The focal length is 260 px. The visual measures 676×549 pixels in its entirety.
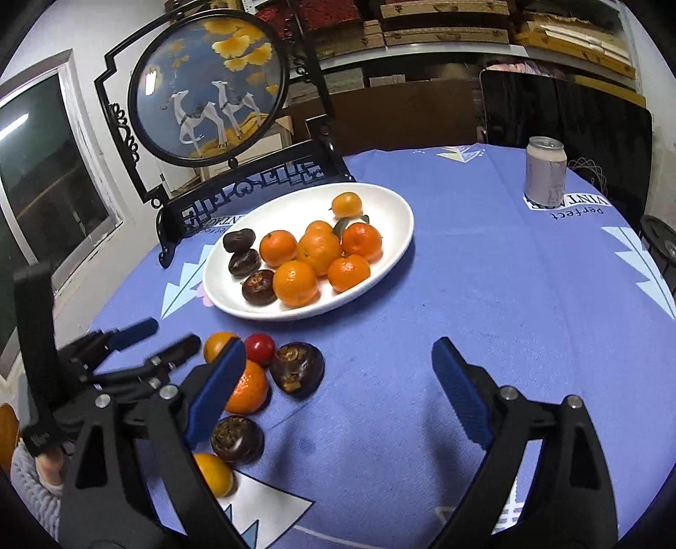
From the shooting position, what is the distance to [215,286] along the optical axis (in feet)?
0.880

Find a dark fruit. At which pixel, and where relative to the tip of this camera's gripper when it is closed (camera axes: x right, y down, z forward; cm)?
[298, 370], offset (-3.0, 3.6, 4.4)

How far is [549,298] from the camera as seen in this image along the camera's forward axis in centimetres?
17.6

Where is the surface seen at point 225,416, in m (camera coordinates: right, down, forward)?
(-0.092, 0.121, 0.172)

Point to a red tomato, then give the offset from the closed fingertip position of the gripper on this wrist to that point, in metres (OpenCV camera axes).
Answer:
(259, 347), offset (-0.065, 0.027, 0.065)

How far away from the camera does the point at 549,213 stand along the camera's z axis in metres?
0.260

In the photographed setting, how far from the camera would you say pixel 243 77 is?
33.1cm

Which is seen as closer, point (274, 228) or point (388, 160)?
point (274, 228)

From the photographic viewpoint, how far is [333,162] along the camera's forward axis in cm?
43.3

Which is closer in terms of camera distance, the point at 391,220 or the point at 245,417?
the point at 245,417

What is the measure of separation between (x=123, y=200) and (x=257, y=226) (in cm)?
117.2

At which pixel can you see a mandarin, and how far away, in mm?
[249, 389], 162 mm

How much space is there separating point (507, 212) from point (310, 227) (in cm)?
25.6

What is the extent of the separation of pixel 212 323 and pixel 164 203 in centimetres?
31.2

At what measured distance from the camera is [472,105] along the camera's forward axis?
79.1 centimetres

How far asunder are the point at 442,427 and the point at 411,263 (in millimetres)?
165

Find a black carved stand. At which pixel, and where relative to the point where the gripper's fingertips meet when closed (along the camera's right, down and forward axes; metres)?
(211, 85), offset (-0.217, -0.349, 0.193)

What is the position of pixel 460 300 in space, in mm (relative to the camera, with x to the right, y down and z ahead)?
(107, 28, 209)

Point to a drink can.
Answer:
[545,173]

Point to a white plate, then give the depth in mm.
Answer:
(296, 315), 198 mm

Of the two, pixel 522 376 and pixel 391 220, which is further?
pixel 391 220

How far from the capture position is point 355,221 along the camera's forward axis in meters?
0.272

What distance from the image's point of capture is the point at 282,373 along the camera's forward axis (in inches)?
6.87
